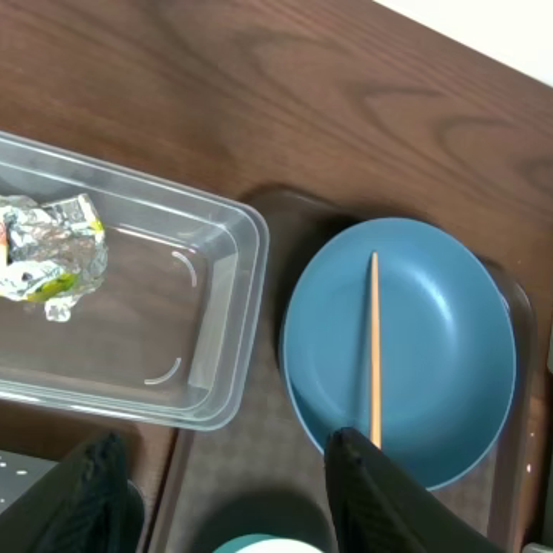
[INFO] gripper advance to level with the blue plate located at (449, 343) (inches): 11
[INFO] offset from gripper axis to the brown tray located at (243, 489) (inches; count right and up as positive): 1, -9
[INFO] the blue plate located at (449, 343) lateral offset from jaws (inches; use signs: + is right): 8
[INFO] estimated depth of the brown tray located at (243, 489) (inches): 14
